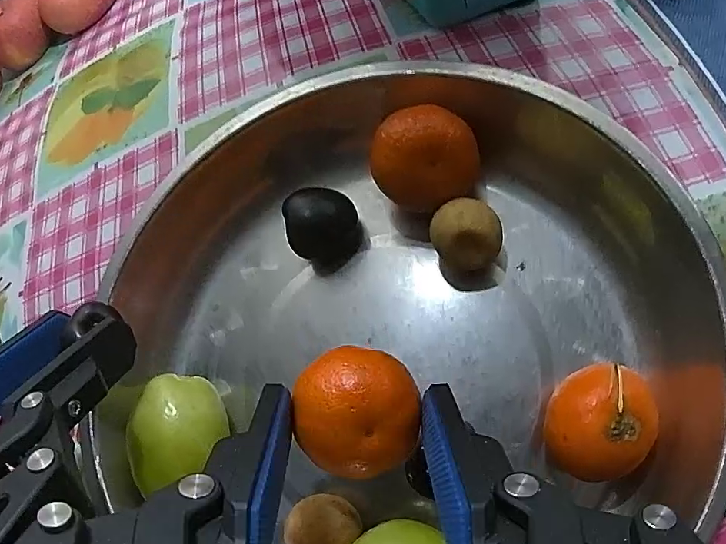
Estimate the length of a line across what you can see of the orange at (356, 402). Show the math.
Actual size ~ 3.5 cm
Endpoints: (356, 346), (356, 478)
Apparent size = 478 - 346 = 132 px
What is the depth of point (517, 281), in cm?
16.5
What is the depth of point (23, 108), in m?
0.313
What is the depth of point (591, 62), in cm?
18.7
